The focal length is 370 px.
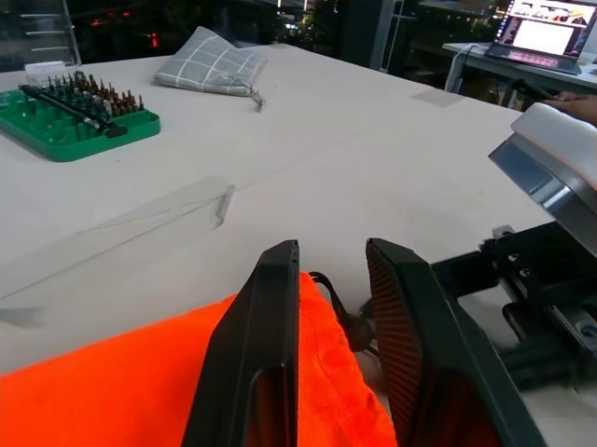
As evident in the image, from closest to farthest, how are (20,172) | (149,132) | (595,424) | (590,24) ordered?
(595,424)
(20,172)
(149,132)
(590,24)

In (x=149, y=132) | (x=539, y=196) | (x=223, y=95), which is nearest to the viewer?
(x=539, y=196)

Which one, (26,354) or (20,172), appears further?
(20,172)

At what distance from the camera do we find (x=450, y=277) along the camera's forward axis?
18.2 centimetres

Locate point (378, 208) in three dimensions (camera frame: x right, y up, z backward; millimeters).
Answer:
(63, 13, -288)

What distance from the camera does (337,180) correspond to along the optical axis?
319 millimetres

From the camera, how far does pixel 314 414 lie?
116 mm

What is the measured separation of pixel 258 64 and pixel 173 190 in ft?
1.207

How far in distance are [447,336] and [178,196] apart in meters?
0.246

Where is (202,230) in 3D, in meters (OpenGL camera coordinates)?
(-0.062, -0.003, -0.245)

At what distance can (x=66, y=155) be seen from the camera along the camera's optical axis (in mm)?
301

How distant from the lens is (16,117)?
33.2 centimetres

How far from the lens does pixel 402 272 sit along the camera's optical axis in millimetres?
76

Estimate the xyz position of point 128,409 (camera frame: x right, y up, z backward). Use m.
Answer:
(-0.058, -0.063, -0.125)

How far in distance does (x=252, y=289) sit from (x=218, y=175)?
0.245m

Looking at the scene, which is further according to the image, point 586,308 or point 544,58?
point 544,58

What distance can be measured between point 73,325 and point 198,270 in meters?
0.067

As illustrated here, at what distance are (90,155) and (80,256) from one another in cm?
14.1

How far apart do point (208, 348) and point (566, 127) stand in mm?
124

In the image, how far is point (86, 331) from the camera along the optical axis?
17.2 centimetres

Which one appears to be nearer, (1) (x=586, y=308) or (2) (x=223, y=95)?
(1) (x=586, y=308)

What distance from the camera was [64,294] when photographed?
0.189 m

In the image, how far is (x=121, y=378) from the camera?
0.132m
